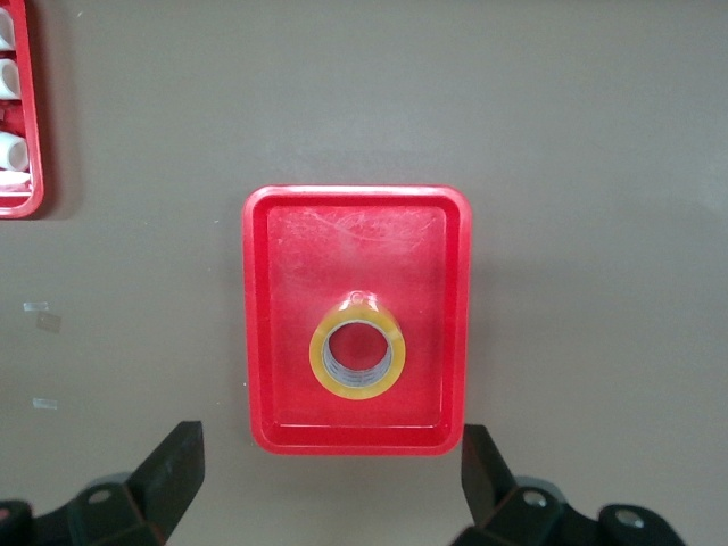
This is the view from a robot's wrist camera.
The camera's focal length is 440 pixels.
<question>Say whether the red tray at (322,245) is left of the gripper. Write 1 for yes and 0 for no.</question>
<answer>1</answer>
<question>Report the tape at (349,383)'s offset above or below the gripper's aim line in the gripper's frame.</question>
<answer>Down: 11.1 centimetres</answer>
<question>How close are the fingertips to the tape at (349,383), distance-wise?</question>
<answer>36.5 centimetres</answer>
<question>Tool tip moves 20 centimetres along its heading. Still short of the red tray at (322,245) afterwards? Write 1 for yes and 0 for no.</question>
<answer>1</answer>
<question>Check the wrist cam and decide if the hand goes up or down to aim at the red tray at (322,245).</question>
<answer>Up</answer>
